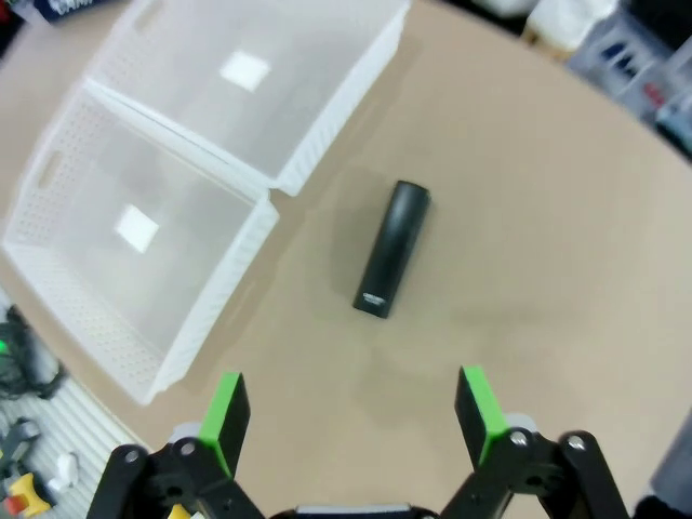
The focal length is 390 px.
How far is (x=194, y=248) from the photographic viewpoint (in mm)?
377

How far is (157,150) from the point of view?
1.287 ft

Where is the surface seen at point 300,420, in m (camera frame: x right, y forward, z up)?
(-0.044, 0.352, -0.145)

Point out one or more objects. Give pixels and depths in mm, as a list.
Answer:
- stapler (391, 249): 305 mm

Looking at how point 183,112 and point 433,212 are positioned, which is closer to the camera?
point 433,212

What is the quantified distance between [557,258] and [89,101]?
0.53 meters

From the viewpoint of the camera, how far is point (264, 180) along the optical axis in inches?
11.77

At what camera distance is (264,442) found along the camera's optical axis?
355 mm

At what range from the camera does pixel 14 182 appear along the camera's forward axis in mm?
432

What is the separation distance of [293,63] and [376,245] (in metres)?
0.23

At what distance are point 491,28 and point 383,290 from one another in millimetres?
314

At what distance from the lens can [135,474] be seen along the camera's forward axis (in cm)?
7.9

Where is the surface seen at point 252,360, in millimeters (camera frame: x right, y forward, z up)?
(-90, 363, -90)

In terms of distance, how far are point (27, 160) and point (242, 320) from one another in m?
0.43

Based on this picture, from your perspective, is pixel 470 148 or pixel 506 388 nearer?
pixel 506 388

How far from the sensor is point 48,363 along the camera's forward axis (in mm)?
549

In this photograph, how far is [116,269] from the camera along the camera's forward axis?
15.32 inches
